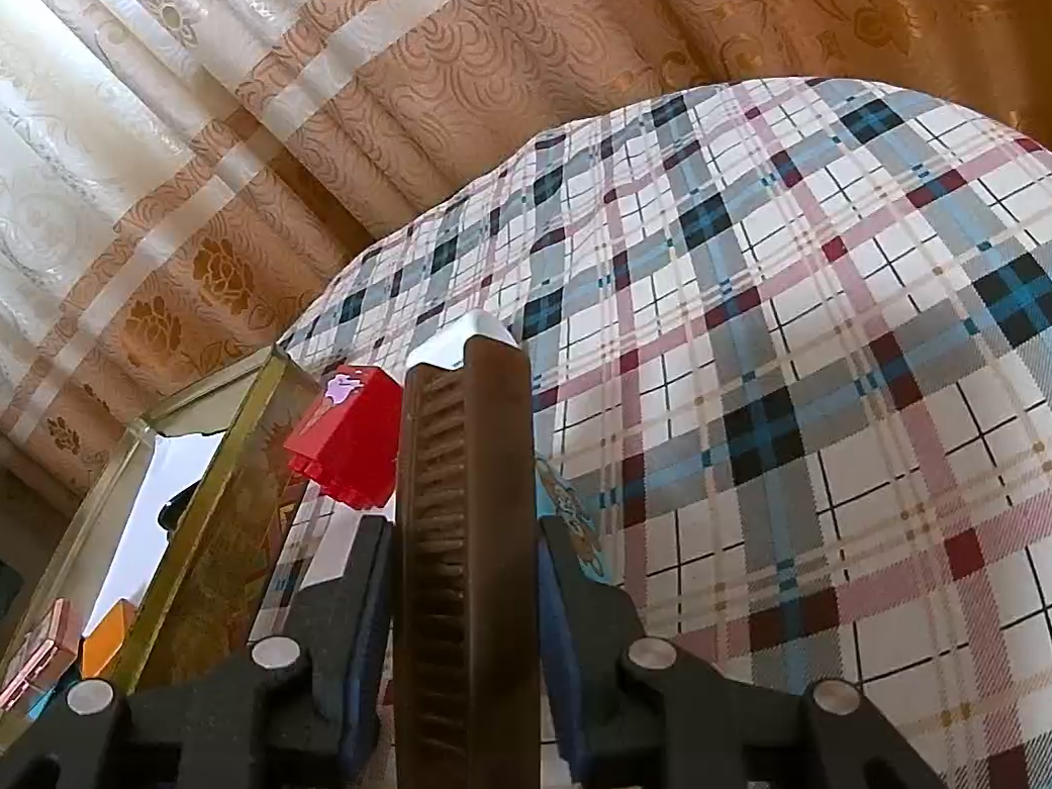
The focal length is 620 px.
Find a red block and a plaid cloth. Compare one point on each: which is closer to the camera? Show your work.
Red block: at (346, 441), depth ~ 20.0 cm
Plaid cloth: at (884, 409), depth ~ 12.5 cm
Comparison: 12.5 < 20.0
Closer to the camera: plaid cloth
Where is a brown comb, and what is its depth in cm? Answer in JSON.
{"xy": [463, 587], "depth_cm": 10.0}
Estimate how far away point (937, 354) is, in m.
0.120
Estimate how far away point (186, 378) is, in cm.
74.6
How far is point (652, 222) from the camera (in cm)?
25.3
